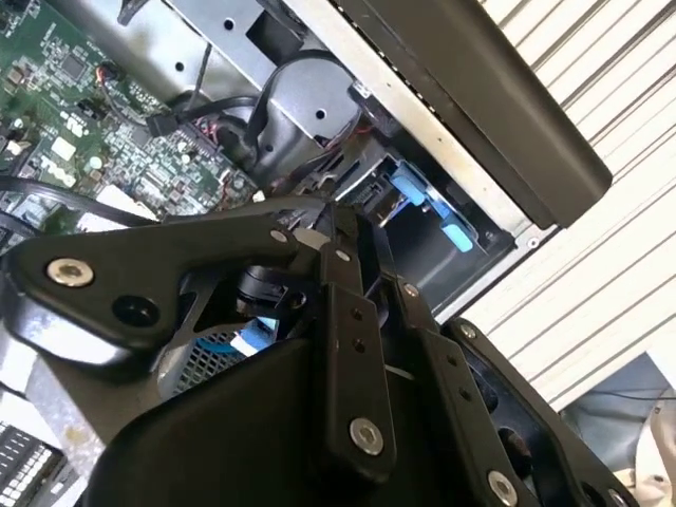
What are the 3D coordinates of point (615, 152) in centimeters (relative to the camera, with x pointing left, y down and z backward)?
(-22.4, -8.0, -33.3)

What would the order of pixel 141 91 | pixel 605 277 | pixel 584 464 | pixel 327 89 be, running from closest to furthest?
pixel 584 464 < pixel 327 89 < pixel 141 91 < pixel 605 277

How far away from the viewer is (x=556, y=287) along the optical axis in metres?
0.377

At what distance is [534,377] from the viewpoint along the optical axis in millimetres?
416

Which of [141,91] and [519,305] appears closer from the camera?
[141,91]

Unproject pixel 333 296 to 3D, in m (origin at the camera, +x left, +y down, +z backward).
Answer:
(0.001, 0.010, -0.093)

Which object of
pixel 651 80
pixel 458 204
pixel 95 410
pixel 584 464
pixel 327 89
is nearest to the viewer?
pixel 95 410

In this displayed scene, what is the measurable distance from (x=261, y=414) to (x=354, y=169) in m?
0.150

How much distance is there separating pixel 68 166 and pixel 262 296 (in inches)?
10.85

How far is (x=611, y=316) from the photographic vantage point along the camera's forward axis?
15.34 inches

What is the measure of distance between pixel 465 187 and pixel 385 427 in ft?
0.398

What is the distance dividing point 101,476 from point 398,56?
0.478 ft

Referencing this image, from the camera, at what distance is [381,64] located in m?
0.149

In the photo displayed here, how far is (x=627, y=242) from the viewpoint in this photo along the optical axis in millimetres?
361

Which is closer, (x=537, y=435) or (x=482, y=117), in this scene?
(x=537, y=435)

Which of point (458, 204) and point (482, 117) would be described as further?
point (458, 204)

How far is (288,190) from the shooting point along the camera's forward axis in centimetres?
23.7

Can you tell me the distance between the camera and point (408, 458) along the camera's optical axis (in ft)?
0.235

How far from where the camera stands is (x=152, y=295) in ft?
0.237

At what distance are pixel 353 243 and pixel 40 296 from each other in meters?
0.084

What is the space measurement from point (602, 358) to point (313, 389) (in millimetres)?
437

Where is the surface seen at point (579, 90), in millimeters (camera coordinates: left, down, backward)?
(-185, -123, -315)

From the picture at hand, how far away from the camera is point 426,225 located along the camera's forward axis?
270 millimetres
